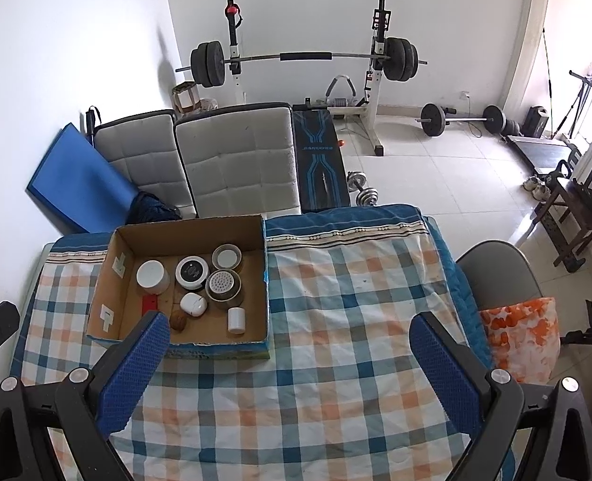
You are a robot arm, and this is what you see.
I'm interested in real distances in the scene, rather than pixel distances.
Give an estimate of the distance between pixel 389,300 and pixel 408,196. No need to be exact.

129 cm

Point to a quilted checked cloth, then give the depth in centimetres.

338,381, 44 cm

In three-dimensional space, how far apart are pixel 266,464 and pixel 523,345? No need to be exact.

50 cm

